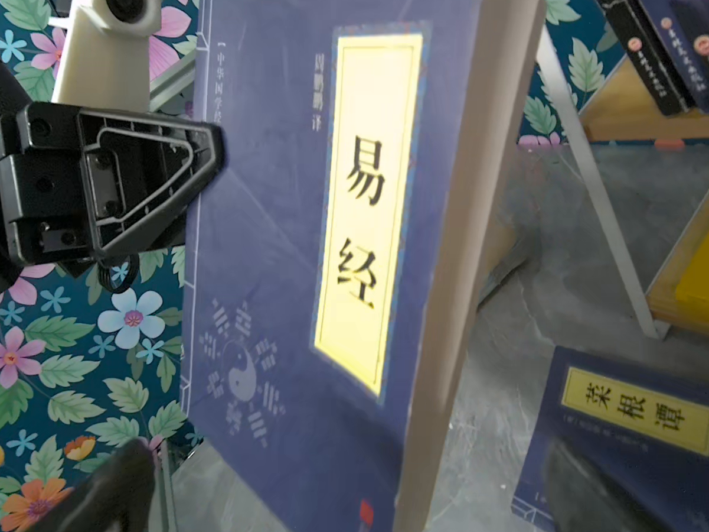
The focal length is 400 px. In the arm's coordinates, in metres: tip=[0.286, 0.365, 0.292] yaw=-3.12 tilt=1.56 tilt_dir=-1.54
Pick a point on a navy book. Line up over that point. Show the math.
Navy book: at (303, 255)
Going straight down, the gripper lands: below the image
Gap right in the image ≈ -0.002 m
Gap up in the image ≈ 0.059 m
Image right, in the arm's axes = (cos(yaw), sin(yaw)) = (cos(-3.12), sin(-3.12)) = (-1.000, -0.022)
Image up, in the arm's axes = (-sin(yaw), cos(yaw)) = (0.022, -1.000)
Move = gap right * image right + gap up * image up = -0.002 * (-1.000, -0.022) + 0.059 * (0.022, -1.000) = (0.003, -0.059) m
Target = tip + move = (0.286, 0.365) + (0.003, -0.059) = (0.289, 0.306) m
Length of the move = sqrt(0.003^2 + (-0.059)^2) = 0.059 m
Lined up before the move (within 0.02 m)? 0.059 >= 0.02, so no
